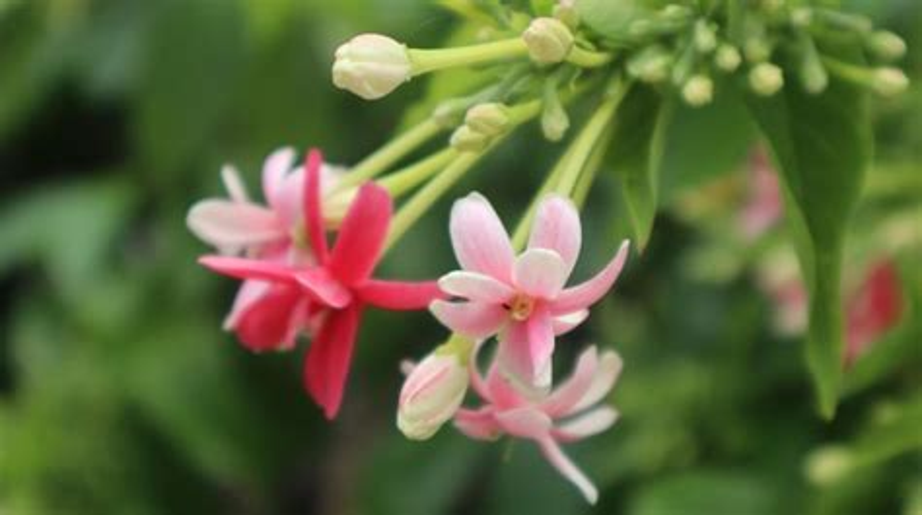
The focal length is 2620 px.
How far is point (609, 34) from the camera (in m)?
0.391
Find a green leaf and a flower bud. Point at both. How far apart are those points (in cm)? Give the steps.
Green leaf: at (819, 205), depth: about 41.2 cm
Flower bud: at (430, 395), depth: about 38.1 cm
Gap across the image: about 6.7 cm
Depth gap = 41.2 - 38.1 = 3.1 cm
Straight-line distance = sqrt(gap across the image^2 + depth gap^2) = sqrt(6.7^2 + 3.1^2) = 7.4 cm
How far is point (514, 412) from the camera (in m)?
0.387
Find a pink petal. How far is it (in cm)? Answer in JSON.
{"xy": [314, 206], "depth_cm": 39.7}
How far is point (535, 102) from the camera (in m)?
0.392
